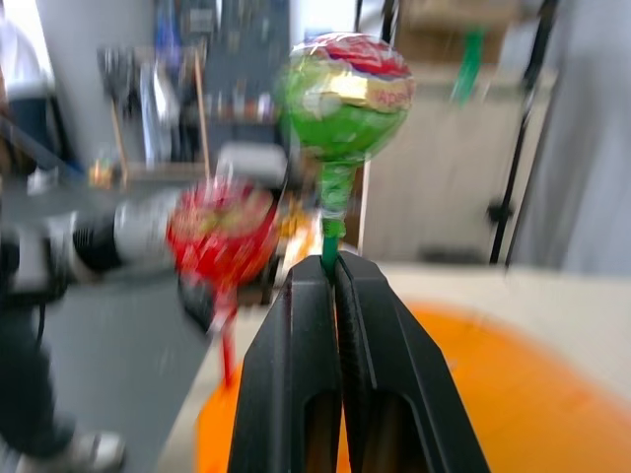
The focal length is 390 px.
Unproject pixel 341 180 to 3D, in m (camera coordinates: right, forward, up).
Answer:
(0.007, 0.088, 0.012)

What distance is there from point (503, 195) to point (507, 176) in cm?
5.1

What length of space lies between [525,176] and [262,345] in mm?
1094

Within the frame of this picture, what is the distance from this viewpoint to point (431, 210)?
3.371 feet

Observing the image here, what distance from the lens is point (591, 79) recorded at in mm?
920

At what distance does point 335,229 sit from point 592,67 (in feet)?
3.710

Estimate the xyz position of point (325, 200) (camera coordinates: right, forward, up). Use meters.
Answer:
(0.004, 0.091, 0.008)

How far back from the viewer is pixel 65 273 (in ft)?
1.109

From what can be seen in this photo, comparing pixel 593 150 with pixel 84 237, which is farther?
pixel 593 150

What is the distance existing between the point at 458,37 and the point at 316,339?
3.333ft

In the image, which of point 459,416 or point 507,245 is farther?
point 507,245

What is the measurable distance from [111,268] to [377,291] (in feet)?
1.068

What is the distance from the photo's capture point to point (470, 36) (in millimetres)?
890

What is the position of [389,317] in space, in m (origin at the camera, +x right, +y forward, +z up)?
(0.015, 0.071, -0.015)

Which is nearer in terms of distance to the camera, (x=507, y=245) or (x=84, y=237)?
(x=84, y=237)

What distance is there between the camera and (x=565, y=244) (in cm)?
111.3

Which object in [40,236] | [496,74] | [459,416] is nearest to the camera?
[459,416]

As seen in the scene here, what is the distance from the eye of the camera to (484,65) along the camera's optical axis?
90.7 centimetres

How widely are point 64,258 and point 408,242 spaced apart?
0.877m

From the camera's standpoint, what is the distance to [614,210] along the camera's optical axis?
935 millimetres

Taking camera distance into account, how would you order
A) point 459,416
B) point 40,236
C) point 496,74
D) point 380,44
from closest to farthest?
point 459,416 < point 380,44 < point 40,236 < point 496,74

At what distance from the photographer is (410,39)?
2.935ft

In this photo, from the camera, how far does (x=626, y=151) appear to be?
2.840 ft
